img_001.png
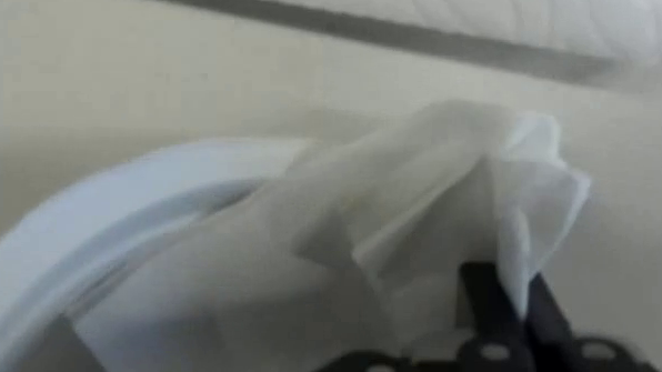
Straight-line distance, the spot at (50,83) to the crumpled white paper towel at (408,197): 7.5 centimetres.
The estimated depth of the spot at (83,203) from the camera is 17.3 centimetres.
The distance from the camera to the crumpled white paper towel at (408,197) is 17.3 centimetres.
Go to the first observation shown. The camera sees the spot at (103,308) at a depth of 17.9 centimetres.
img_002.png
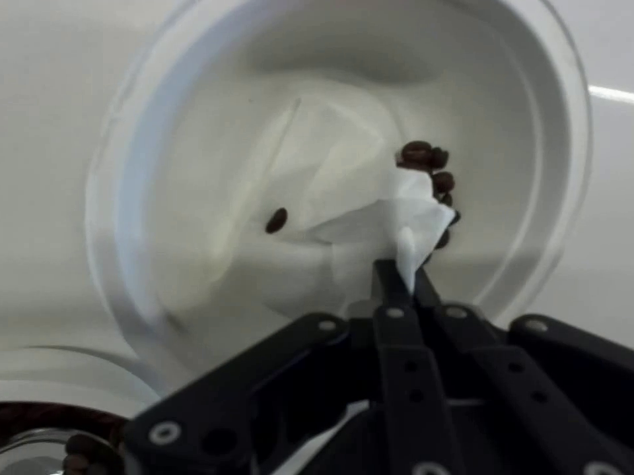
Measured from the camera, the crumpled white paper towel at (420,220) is 15.6 centimetres away.
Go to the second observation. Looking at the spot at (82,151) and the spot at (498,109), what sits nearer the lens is the spot at (82,151).
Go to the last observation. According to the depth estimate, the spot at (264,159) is 17.1 centimetres from the camera.
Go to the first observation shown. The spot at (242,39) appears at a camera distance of 16.0 centimetres.
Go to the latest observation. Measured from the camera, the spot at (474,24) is 18.1 centimetres away.
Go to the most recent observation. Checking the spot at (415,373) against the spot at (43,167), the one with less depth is the spot at (415,373).
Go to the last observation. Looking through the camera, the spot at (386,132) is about 19.1 centimetres away.
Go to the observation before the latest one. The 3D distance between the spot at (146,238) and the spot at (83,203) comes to 1.5 centimetres.
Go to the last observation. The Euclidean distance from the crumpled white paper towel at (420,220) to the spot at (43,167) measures 12.7 centimetres.
